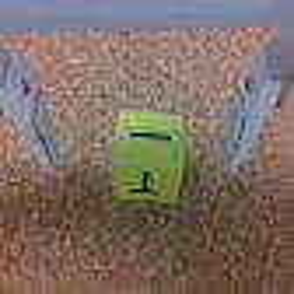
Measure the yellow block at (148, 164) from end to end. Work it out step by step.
Actual size ≈ 4.3 cm
Edge pixels: (148, 113), (148, 197)
Apparent size = 197 − 113 = 84 px
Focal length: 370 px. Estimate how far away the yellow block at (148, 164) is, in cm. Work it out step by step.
Distance from the camera = focal length × actual size / apparent size = 370 × 4.3 / 84 = 18.9 cm
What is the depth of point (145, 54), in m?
0.277
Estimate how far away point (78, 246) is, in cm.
18.2
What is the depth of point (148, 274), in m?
0.176
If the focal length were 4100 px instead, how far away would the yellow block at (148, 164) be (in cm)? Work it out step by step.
Distance from the camera = focal length × actual size / apparent size = 4100 × 4.3 / 84 = 209.9 cm
